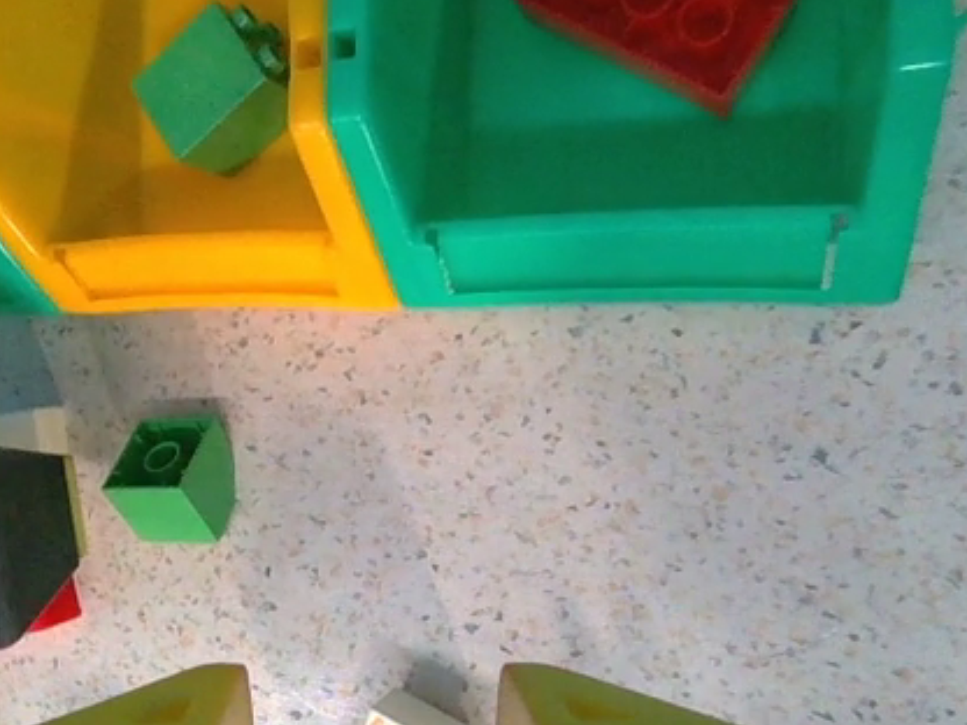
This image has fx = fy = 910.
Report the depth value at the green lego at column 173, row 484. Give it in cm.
about 29.4 cm

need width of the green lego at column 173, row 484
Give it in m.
about 0.041 m

